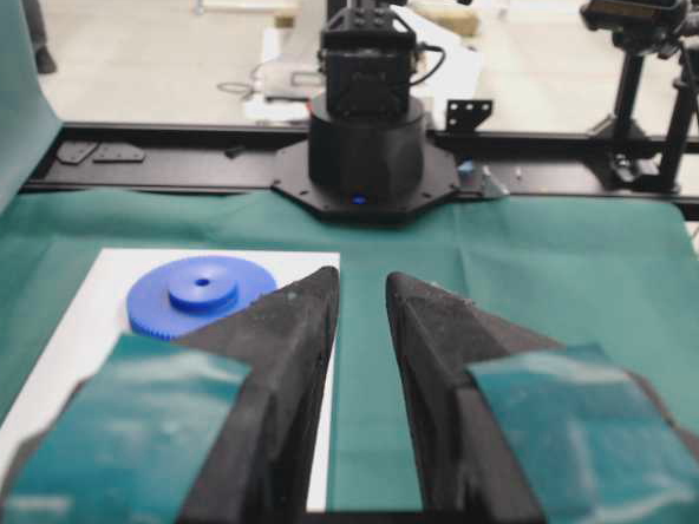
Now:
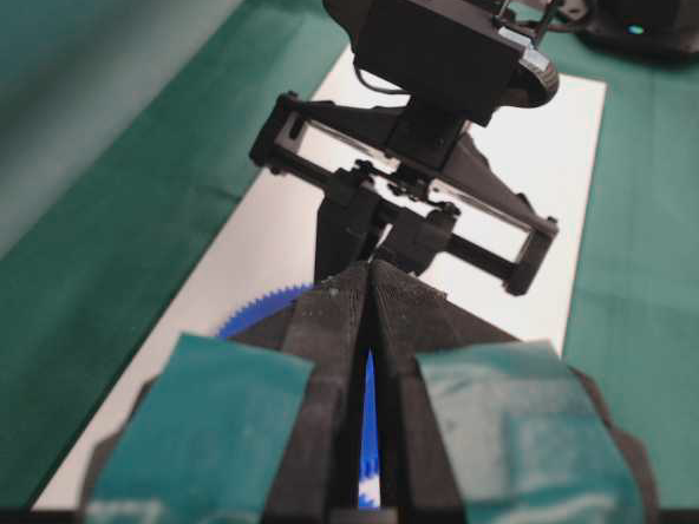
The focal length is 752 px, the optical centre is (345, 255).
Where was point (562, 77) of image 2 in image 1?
[301, 253]
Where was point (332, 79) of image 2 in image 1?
[82, 296]
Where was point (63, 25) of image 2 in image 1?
out of view
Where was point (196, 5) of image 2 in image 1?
out of view
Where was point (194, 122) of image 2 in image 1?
out of view
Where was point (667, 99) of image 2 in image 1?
[395, 256]
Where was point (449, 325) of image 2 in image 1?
on the gripper
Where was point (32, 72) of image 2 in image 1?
out of view
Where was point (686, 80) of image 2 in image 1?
[409, 236]
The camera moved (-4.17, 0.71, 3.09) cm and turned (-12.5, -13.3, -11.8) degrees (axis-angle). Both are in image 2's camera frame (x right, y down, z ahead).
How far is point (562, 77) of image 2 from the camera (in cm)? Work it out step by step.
Match in image 1: (301, 253)
Lens distortion: small
With the camera's turn undone = (301, 253) rotated by (12.5, 13.3, 11.8) degrees = (496, 95)
Shift in x = 496 - 562 = -66 px
Pixels from centre = 496 - 345 = 151 px
Depth = (focal length * move right - pixels from centre * move ahead) / shift = (752 * (-4.17) - 151 * 3.09) / (-66) = (-3135.84 - 466.59) / (-66) = -3602.43 / (-66) = 54.6 cm
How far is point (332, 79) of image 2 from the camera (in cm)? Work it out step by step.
Match in image 1: (82, 296)
Lens distortion: small
With the camera's turn undone = (82, 296) rotated by (12.5, 13.3, 11.8) degrees = (277, 98)
Shift in x = 277 - 332 = -55 px
Pixels from centre = 277 - 345 = -68 px
Depth = (focal length * move right - pixels from centre * move ahead) / shift = (752 * (-4.17) - (-68) * 3.09) / (-55) = (-3135.84 - (-210.12)) / (-55) = -2925.72 / (-55) = 53.2 cm
